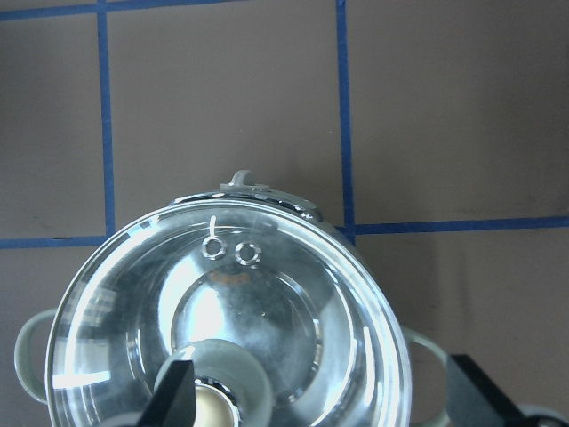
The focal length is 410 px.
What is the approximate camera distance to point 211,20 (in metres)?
0.413

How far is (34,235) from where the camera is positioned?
424 millimetres

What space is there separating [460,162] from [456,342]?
0.568 feet

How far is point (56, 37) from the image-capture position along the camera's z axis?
16.65 inches

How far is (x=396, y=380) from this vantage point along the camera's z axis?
0.267m

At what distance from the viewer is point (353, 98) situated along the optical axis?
1.324 ft

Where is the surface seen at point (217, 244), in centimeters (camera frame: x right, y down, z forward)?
(-5.8, 2.7, 32.8)

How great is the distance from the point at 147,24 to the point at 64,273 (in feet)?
0.882

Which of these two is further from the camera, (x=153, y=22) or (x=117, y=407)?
(x=153, y=22)

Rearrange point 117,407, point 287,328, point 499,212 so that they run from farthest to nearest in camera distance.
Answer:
point 499,212, point 287,328, point 117,407

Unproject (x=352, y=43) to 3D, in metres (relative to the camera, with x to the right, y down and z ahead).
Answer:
(0.061, -0.165, 0.404)

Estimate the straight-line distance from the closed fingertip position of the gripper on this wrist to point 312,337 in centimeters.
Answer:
20.8

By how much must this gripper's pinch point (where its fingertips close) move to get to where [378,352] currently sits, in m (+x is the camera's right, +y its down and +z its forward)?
(0.049, 0.036, 0.117)

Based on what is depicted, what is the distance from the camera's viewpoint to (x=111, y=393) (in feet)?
1.018

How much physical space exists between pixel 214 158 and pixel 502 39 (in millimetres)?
303

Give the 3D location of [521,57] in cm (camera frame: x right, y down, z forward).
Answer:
(22.3, -14.7, 39.3)

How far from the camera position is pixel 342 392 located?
1.097ft

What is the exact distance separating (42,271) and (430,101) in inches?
16.88

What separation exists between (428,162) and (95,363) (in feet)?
1.096

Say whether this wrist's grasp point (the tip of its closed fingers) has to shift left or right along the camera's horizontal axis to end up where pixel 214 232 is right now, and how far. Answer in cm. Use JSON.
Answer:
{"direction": "left", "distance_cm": 6.7}

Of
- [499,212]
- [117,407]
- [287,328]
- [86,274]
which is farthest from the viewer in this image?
[499,212]

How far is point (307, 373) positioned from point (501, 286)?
0.665 ft

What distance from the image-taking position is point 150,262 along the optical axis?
31.1 centimetres

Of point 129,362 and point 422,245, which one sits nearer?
point 129,362

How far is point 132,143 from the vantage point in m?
0.418

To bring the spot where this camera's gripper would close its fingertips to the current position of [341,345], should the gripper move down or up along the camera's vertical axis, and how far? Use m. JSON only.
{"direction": "down", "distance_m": 0.053}

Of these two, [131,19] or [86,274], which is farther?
[131,19]
